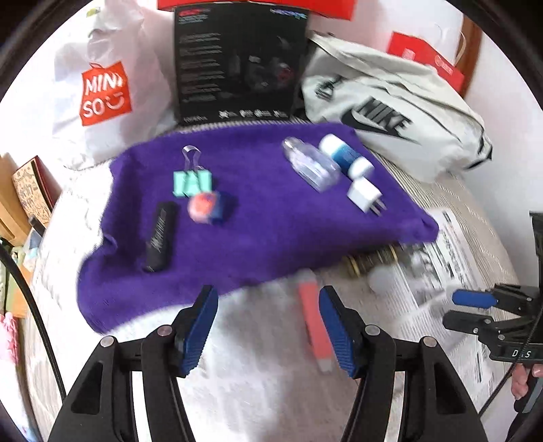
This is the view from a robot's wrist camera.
the black headset box seen at (238, 65) observed depth:
0.249 metres
farther from viewpoint the blue-and-white tube seen at (346, 157) vs the black stick seen at (160, 236):
The blue-and-white tube
camera range to the Nike bag seen at (390, 119):
0.262 metres
which nearer the coral pen seen at (316, 328) vs the small red-and-blue jar seen at (208, 207):
The coral pen
